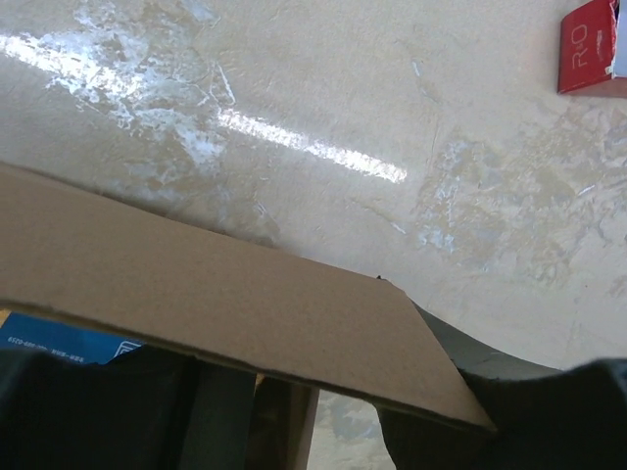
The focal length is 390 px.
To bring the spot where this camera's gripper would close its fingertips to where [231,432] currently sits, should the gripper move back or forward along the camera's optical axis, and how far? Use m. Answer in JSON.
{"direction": "back", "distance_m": 0.050}

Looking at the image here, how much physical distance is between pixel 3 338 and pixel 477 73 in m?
0.283

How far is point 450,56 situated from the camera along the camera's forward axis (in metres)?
0.239

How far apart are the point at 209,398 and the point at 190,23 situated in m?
0.199

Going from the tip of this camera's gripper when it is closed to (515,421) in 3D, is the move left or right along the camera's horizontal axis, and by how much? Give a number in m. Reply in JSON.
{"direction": "right", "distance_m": 0.027}

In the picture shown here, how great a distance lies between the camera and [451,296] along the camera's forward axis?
0.272 m

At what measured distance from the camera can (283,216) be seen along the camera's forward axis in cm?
23.4

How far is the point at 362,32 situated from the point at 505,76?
10.0 centimetres

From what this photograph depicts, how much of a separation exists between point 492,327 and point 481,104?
0.159m

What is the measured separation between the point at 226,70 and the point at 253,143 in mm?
41

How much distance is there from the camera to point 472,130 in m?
0.252

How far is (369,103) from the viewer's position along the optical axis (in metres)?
0.233

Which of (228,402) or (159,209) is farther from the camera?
(159,209)

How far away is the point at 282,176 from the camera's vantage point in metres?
0.230

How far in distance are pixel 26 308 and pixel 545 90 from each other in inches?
11.86

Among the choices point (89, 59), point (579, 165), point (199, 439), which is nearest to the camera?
point (199, 439)

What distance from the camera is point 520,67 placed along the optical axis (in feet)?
0.823

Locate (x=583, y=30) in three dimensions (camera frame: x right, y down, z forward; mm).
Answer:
(160, -129, 233)

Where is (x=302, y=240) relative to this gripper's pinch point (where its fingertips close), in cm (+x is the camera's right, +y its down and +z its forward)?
(-1.0, -1.8, 9.0)

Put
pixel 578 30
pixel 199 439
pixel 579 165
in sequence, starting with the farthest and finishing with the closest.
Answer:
pixel 579 165, pixel 578 30, pixel 199 439

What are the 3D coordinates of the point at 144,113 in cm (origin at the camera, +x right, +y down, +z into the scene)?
(-9.6, -6.9, 20.7)

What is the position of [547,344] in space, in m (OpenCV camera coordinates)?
(0.178, 0.081, 0.300)

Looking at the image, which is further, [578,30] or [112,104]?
[578,30]

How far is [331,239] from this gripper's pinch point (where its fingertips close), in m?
0.097

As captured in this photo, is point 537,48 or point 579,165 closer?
point 537,48

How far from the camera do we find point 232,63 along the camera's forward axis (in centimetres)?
21.2

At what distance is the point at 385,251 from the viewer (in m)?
0.254
